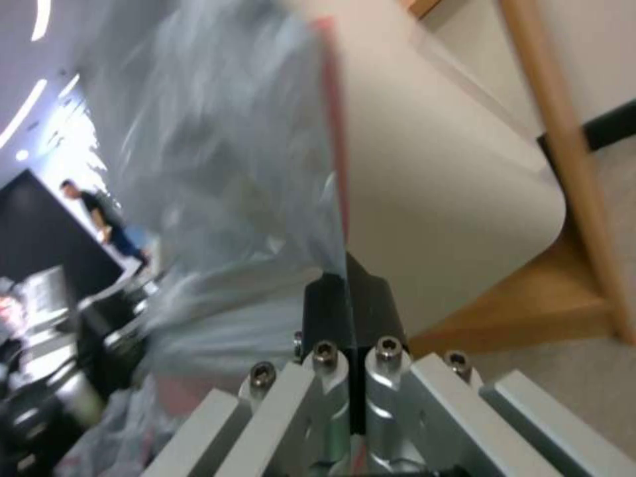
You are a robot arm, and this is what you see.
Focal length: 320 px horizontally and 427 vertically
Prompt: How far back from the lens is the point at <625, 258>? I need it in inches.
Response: Its depth is about 19.6 in.

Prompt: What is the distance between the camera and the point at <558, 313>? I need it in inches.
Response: It's roughly 18.4 in from the lens.

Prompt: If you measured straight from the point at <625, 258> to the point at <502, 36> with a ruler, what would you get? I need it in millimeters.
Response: Close to 385 mm.

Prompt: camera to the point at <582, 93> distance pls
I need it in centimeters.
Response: The camera is 65.0 cm from the point at <582, 93>.

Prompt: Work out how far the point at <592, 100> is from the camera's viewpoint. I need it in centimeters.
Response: Roughly 65.2 cm.

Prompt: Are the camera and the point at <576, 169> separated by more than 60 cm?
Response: No

